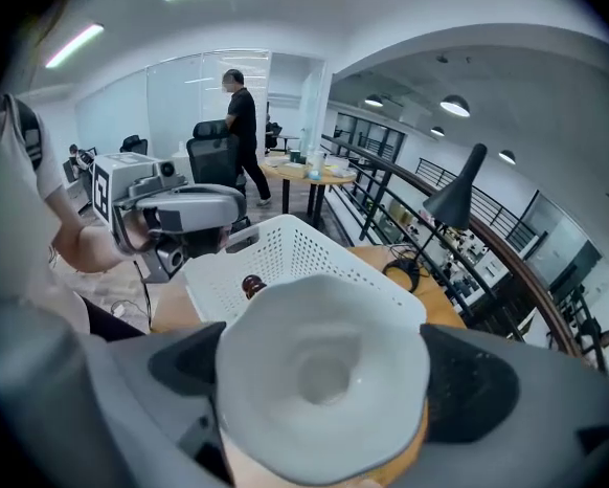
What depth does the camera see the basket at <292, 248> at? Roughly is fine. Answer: About 42 centimetres from the camera.
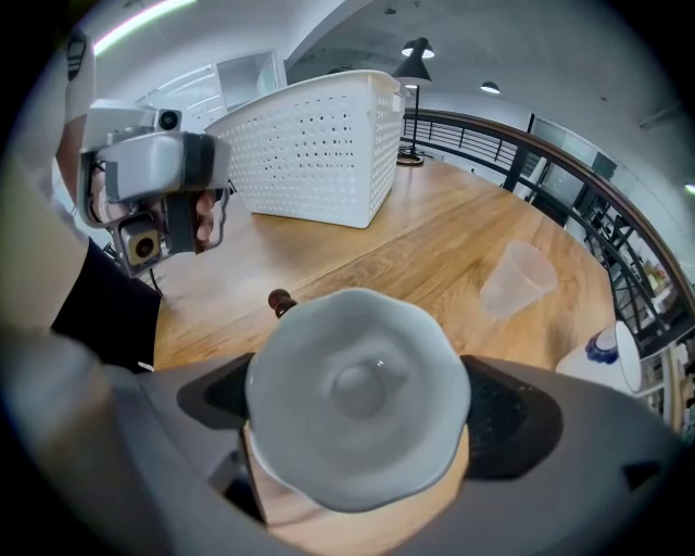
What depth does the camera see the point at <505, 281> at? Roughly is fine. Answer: About 13 centimetres from the camera.
